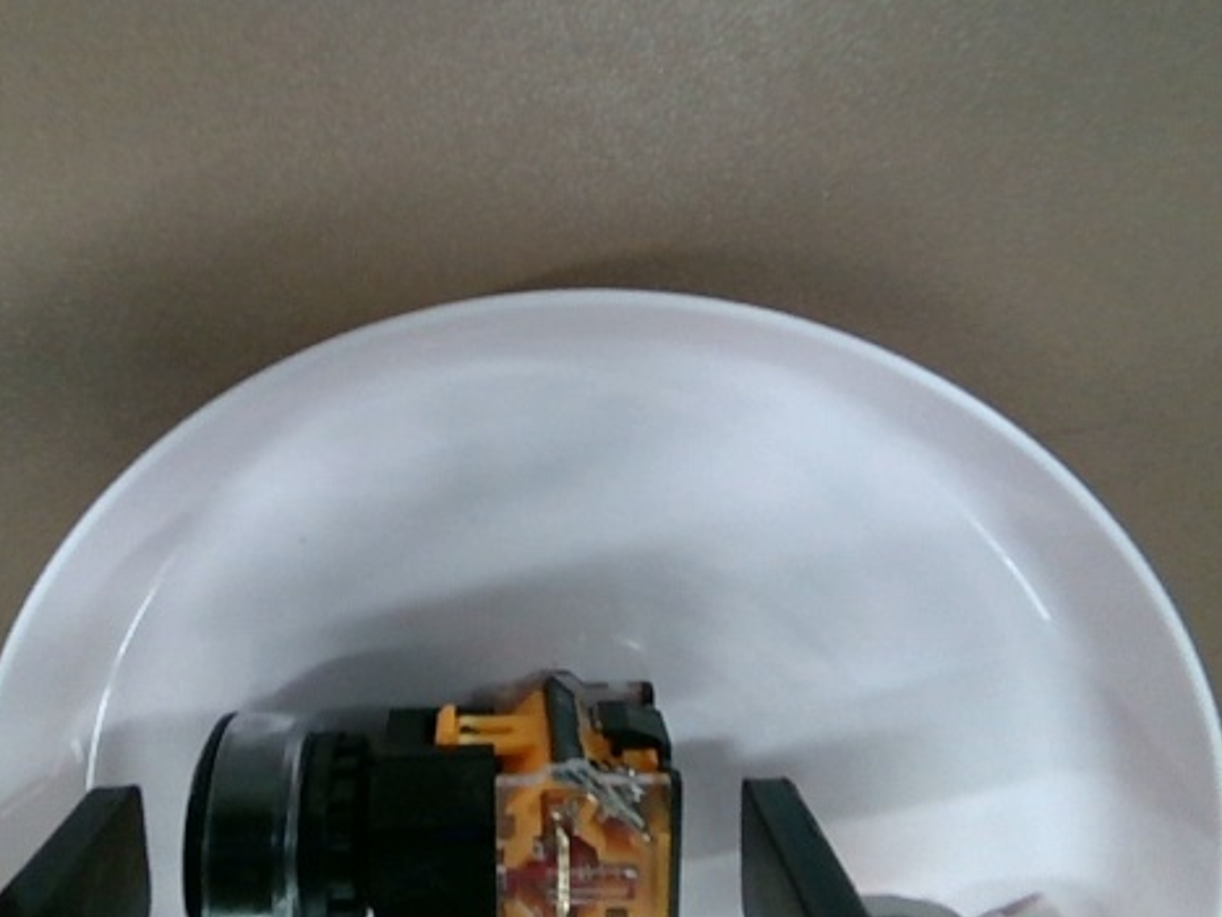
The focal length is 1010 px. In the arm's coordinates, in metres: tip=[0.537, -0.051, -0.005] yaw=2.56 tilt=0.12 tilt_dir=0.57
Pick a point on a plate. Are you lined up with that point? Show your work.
Plate: at (727, 505)
Where the gripper would land: (443, 800)
Offset right in the picture ≈ 0.044 m
Offset up in the picture ≈ 0.049 m
Picture right, in the arm's axes = (cos(yaw), sin(yaw)) = (cos(2.56), sin(2.56)) = (-0.836, 0.549)
Picture up, in the arm's axes = (-sin(yaw), cos(yaw)) = (-0.549, -0.836)
Move = offset right * picture right + offset up * picture up = 0.044 * (-0.836, 0.549) + 0.049 * (-0.549, -0.836) = (-0.064, -0.017) m
New position = tip + move = (0.537, -0.051) + (-0.064, -0.017) = (0.473, -0.068) m
Distance to move = sqrt((-0.064)^2 + (-0.017)^2) = 0.066 m
Lined up (within 0.02 m)? 0.066 >= 0.02, so no
